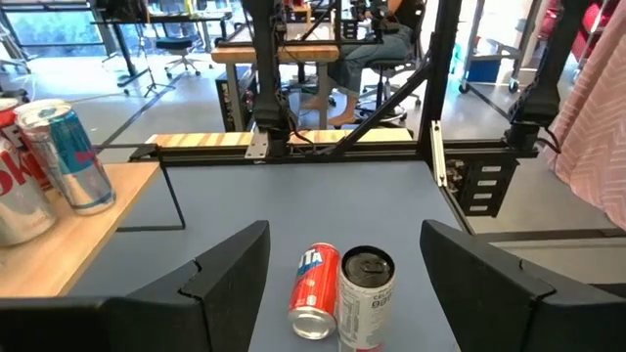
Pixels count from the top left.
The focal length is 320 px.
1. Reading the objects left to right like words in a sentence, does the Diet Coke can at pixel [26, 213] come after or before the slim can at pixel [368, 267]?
Before.
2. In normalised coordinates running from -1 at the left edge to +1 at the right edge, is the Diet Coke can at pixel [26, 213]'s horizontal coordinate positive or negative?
Negative.
